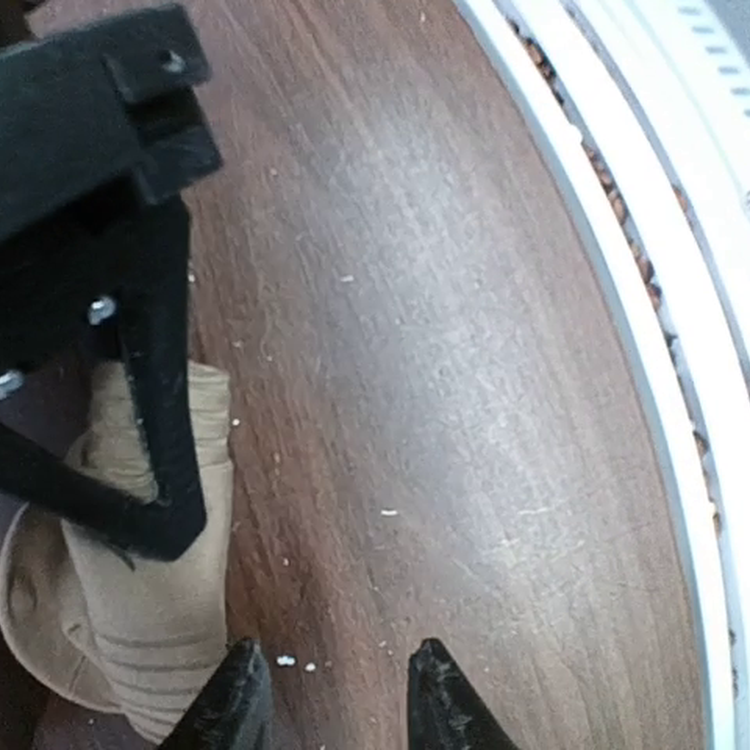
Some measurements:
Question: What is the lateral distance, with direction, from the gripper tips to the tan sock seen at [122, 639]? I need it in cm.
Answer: left 5.4 centimeters

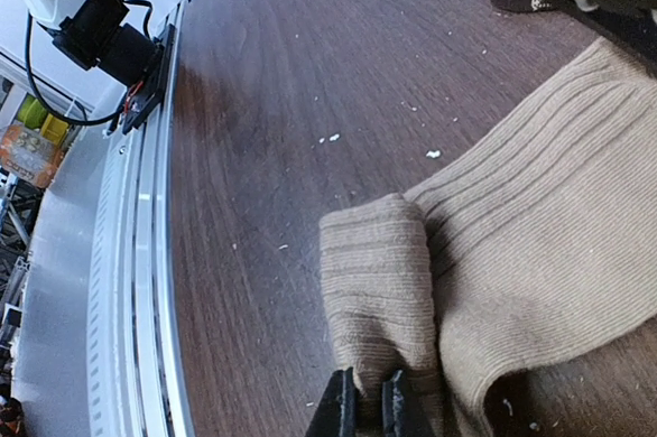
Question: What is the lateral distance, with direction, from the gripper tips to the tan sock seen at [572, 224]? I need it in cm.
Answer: right 5.5 centimeters

